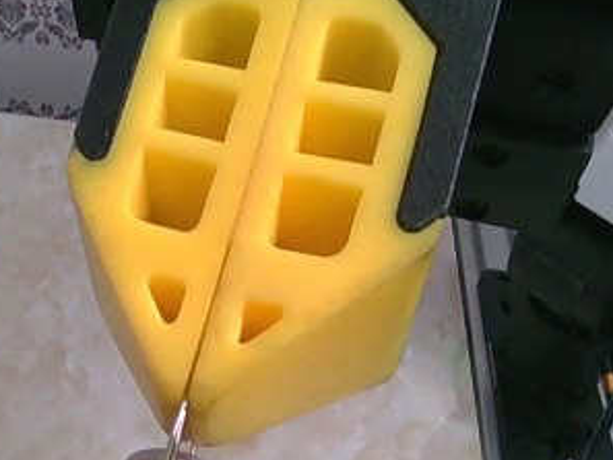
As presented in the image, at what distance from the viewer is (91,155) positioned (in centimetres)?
10.9

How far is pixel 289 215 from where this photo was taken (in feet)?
0.366

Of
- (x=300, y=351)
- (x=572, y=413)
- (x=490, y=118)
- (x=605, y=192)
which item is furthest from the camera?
(x=572, y=413)

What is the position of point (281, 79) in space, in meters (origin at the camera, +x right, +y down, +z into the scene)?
(-0.004, -0.020, 0.112)

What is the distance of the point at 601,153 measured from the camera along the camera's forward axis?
1.575 ft

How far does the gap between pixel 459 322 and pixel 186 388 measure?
21.32 inches

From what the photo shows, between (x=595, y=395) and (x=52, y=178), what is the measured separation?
45.8 centimetres

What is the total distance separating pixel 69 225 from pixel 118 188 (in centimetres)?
56.4

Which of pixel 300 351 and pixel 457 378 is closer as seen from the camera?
pixel 300 351

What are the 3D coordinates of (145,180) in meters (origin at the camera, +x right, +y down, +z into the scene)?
(-0.023, -0.007, 0.113)

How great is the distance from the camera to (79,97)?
83.2 centimetres

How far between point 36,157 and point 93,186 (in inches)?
25.32

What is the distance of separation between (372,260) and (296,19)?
36 millimetres

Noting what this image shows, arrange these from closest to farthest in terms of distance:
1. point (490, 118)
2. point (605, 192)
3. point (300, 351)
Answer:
point (300, 351) → point (490, 118) → point (605, 192)

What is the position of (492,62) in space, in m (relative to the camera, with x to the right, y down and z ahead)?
(0.032, -0.029, 0.153)

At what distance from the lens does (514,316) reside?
0.568m

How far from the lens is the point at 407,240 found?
0.344ft

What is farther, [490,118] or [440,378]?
[440,378]

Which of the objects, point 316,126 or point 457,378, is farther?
point 457,378

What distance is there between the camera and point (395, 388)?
0.562 metres

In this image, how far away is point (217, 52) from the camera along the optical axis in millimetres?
123

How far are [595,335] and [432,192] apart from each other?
0.437m

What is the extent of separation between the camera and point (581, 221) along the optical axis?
0.496m
